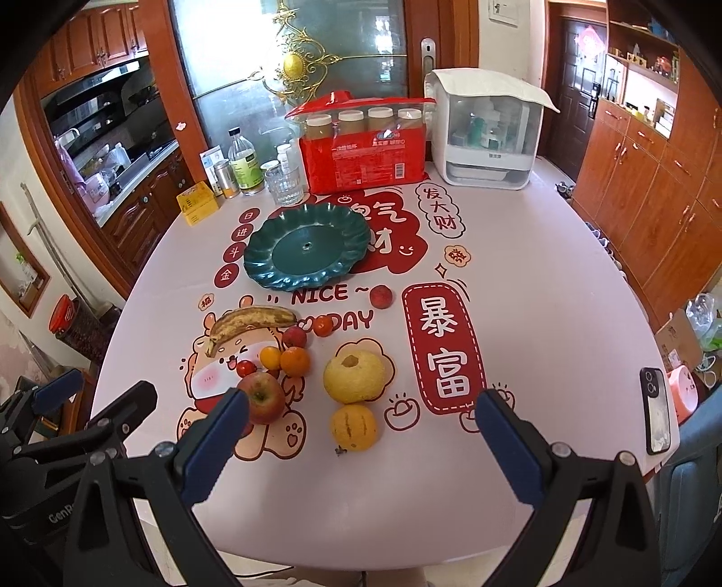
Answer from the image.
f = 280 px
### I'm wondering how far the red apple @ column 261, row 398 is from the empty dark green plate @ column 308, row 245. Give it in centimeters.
30.9 cm

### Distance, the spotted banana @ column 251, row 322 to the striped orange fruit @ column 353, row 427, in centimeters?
22.3 cm

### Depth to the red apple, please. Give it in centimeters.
29.6 cm

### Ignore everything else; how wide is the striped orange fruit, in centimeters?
5.1 cm

